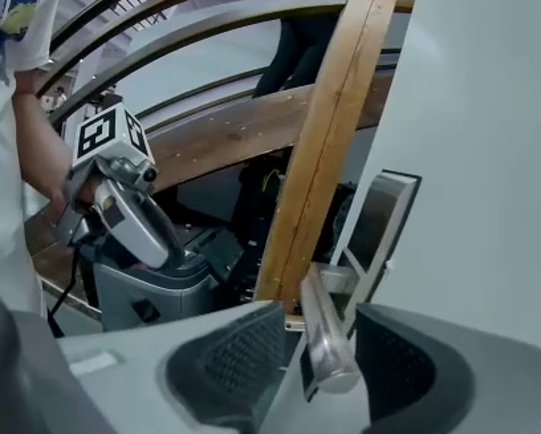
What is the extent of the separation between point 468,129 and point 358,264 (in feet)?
0.50

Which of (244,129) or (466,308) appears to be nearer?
(466,308)

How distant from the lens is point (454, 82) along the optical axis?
96mm

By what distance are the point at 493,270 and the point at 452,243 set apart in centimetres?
3.2

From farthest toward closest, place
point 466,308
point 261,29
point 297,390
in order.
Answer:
point 261,29 > point 297,390 > point 466,308

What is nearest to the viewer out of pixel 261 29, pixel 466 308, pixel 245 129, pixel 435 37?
pixel 466 308

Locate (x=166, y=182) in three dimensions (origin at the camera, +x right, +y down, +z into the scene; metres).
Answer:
(-0.385, -0.121, 0.720)

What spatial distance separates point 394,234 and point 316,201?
1.400 feet

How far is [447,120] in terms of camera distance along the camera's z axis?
104 millimetres

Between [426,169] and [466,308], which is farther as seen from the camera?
[426,169]

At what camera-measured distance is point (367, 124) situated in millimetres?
615

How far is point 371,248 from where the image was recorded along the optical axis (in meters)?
0.17

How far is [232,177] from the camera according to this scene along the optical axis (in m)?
1.63

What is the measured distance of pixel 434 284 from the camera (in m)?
0.10

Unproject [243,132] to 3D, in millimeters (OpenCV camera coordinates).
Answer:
(-99, -284, 656)

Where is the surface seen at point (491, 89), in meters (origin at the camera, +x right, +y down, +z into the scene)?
(0.132, -0.080, 0.062)

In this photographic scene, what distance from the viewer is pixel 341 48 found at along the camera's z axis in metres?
0.43

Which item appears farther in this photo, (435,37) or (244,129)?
(244,129)

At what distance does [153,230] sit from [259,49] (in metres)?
2.04

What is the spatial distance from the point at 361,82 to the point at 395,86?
0.35m

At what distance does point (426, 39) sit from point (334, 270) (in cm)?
29.2

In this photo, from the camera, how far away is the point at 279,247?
0.62 meters

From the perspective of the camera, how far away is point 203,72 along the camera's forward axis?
158.8cm
